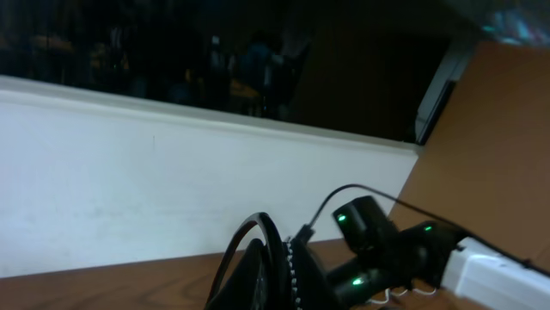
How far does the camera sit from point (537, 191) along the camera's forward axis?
725mm

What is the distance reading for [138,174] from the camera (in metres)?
0.56

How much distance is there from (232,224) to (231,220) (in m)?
0.01

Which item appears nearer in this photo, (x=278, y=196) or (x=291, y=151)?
(x=291, y=151)

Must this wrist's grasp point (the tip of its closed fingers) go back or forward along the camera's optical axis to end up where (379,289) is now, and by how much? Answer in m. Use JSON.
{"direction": "forward", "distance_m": 0.272}

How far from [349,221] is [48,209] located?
0.54m

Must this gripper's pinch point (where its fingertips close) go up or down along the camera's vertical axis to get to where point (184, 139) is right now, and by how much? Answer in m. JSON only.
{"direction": "up", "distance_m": 0.067}

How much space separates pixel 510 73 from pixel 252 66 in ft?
2.44

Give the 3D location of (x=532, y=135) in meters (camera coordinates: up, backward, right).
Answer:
(0.053, -0.743, 0.687)

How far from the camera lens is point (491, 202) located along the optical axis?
2.660 ft

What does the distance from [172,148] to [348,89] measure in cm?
55.3

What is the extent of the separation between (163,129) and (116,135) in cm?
8.2

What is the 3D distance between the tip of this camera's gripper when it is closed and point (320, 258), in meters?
0.85

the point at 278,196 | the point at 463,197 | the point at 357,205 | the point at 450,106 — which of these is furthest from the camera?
the point at 450,106

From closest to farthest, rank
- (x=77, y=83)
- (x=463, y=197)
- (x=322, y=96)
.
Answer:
(x=77, y=83) → (x=322, y=96) → (x=463, y=197)

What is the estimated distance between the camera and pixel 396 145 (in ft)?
3.10

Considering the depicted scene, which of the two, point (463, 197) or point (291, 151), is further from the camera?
point (463, 197)

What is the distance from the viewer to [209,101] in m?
0.67

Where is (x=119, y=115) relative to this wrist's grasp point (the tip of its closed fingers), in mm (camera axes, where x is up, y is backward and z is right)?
(104, -397, -278)

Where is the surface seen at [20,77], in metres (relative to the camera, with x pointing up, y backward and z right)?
(0.139, -0.492, -0.458)

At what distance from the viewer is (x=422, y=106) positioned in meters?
1.01

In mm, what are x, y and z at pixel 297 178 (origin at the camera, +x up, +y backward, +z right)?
(-64, -772, 57)

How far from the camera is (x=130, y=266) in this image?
25.01 inches

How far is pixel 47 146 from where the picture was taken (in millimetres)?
462

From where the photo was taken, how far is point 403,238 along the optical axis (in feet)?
1.18

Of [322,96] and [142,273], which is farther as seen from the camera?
[322,96]

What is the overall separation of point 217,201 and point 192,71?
30.8cm
